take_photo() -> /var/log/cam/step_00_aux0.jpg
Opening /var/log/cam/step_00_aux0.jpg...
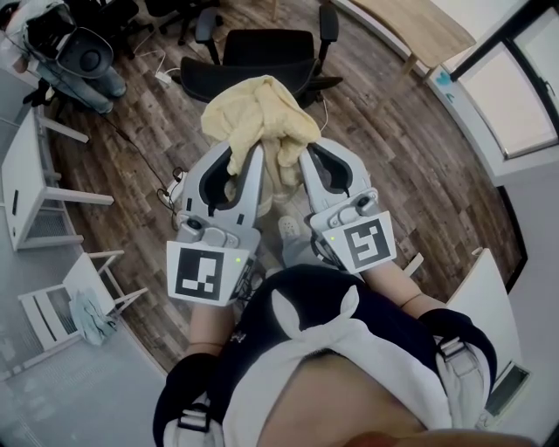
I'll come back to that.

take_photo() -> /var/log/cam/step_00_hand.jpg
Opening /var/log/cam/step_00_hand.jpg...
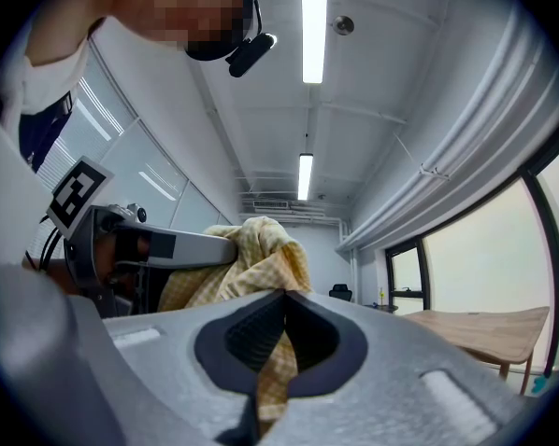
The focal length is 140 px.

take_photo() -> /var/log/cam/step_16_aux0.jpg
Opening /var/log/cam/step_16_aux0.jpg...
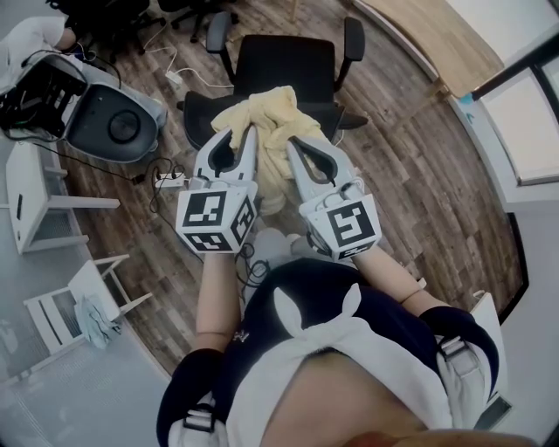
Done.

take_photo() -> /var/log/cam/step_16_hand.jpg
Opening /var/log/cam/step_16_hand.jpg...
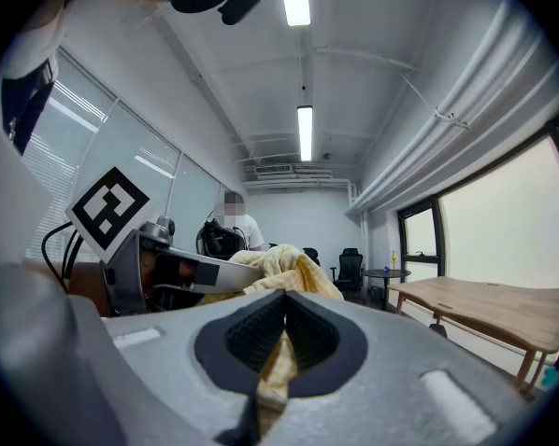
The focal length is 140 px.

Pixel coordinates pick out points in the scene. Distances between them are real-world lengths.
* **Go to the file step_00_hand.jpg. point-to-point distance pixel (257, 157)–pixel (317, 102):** 178 centimetres.
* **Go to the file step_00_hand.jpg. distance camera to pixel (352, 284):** 341 centimetres.
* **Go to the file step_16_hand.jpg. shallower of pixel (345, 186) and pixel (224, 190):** Pixel (224, 190).
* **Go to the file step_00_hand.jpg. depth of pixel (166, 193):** 164 centimetres.
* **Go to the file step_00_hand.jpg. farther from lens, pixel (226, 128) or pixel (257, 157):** Pixel (257, 157).
